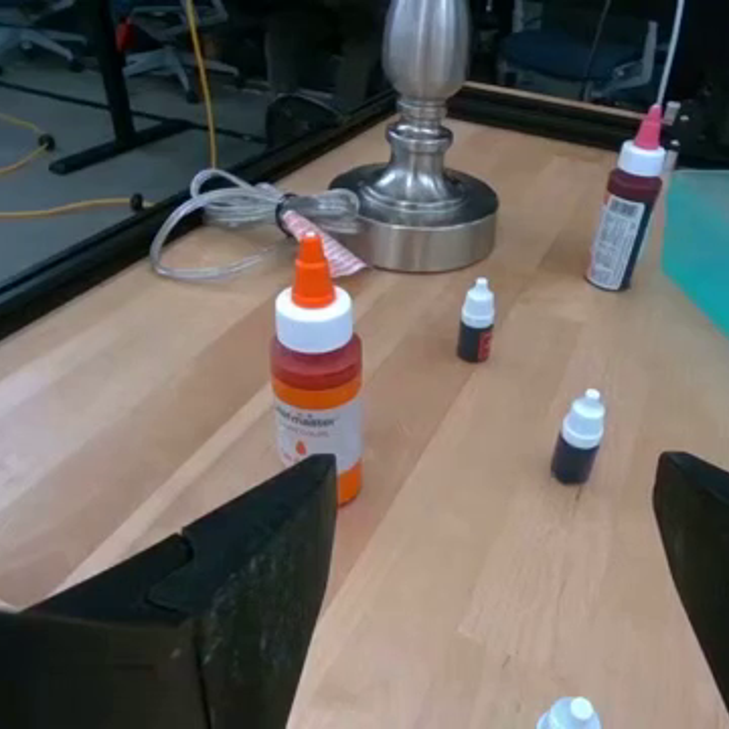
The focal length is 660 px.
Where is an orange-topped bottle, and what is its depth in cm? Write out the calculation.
Position in the image: (312, 345)
Edges: (272, 369), (361, 369)
Span in pixels = 361 - 272 = 89 px
Physical span ≈ 3.3 cm
Depth = focal length × physical span / span in pixels = 660 × 3.3 / 89 = 24.5 cm
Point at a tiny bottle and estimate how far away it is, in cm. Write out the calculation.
Position in the image: (480, 300)
Edges: (472, 362), (481, 277)
Span in pixels = √((481 - 472)² + (362 - 277)²) = 85 px
Physical span ≈ 4.9 cm
Depth = focal length × physical span / span in pixels = 660 × 4.9 / 85 = 38.0 cm
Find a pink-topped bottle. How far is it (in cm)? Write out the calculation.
Position in the image: (636, 175)
Edges: (605, 289), (656, 106)
Span in pixels = √((656 - 605)² + (289 - 106)²) = 190 px
Physical span ≈ 12.0 cm
Depth = focal length × physical span / span in pixels = 660 × 12.0 / 190 = 41.7 cm
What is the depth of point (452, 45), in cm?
40.9
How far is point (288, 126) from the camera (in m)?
0.640
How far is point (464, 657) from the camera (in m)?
0.235
